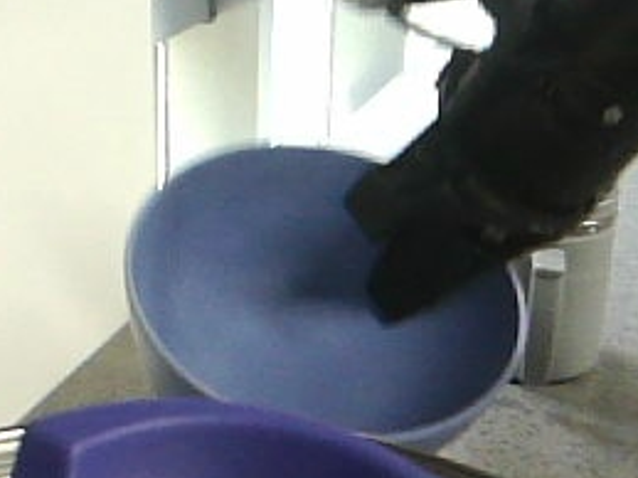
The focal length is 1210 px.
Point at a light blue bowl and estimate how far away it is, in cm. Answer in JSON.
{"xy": [250, 259], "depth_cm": 49.9}
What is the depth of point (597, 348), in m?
0.81
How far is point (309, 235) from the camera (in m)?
0.50
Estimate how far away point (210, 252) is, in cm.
49.0
